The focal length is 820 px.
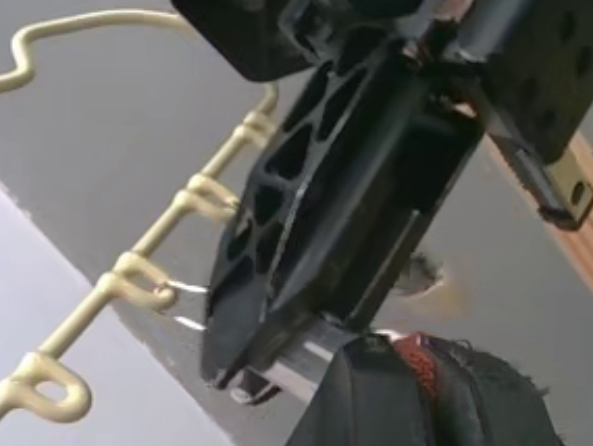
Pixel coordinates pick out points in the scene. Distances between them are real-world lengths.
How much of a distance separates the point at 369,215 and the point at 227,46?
74 millimetres

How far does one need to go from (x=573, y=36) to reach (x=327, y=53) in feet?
0.155

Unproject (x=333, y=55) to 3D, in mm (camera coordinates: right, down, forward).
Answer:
(7, -32, 164)

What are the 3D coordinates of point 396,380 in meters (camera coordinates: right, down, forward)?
(0.010, 0.015, 0.078)

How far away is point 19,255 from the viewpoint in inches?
27.14

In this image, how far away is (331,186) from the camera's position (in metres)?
0.146

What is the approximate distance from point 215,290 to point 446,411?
0.092 metres

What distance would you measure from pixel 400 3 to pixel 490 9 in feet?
0.058

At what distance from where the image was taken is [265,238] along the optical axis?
15.3cm

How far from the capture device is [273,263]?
5.66 inches

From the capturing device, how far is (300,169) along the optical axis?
163 mm

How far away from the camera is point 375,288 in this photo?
0.482 feet

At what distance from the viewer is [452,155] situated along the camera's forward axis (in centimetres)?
15.4

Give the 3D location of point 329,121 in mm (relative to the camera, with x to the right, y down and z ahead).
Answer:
(6, -18, 155)

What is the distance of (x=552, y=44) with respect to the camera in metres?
0.150

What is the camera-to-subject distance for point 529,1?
5.72 inches

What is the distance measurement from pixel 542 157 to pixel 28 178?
0.589 meters
